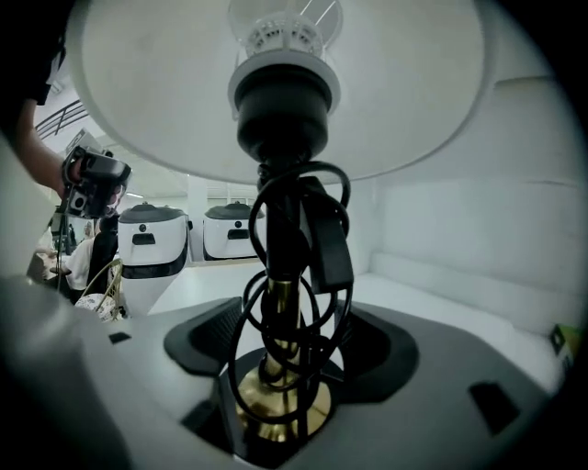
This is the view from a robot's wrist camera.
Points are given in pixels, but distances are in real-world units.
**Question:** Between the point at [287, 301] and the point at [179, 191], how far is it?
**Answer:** 579.9 centimetres

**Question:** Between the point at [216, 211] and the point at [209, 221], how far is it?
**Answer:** 9.4 centimetres

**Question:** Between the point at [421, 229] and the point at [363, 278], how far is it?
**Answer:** 21.1 centimetres

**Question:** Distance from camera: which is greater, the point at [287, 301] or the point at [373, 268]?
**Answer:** the point at [373, 268]

